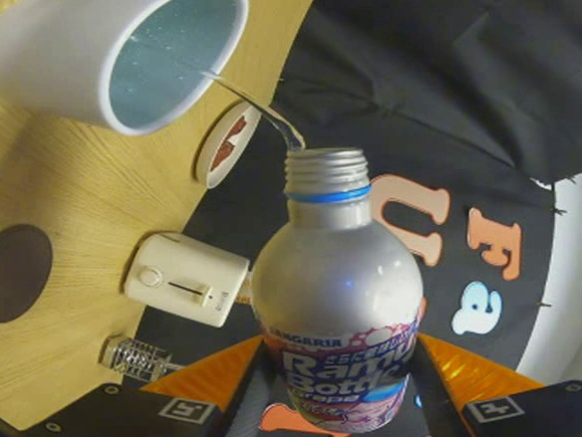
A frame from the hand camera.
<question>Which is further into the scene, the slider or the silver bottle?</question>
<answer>slider</answer>
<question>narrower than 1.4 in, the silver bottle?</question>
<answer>nope</answer>
